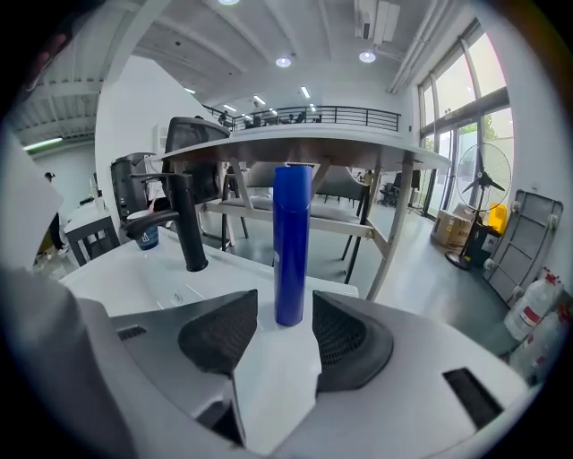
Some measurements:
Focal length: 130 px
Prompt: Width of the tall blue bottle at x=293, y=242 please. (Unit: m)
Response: 0.03 metres

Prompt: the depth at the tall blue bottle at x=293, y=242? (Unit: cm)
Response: 11 centimetres

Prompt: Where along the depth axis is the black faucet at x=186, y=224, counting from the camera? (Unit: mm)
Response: 192 millimetres

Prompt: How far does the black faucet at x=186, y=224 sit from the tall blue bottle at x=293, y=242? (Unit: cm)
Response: 19 centimetres

